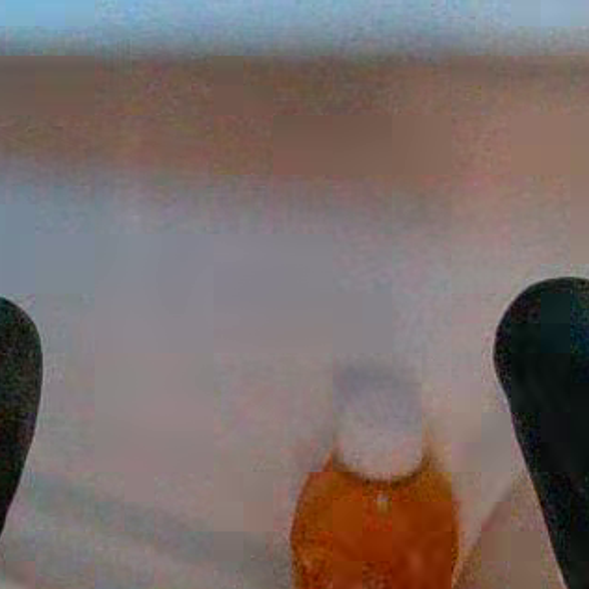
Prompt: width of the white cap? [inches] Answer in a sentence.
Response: My estimate is 1.0 inches.

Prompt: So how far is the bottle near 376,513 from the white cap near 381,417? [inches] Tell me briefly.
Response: 1.2 inches or so.

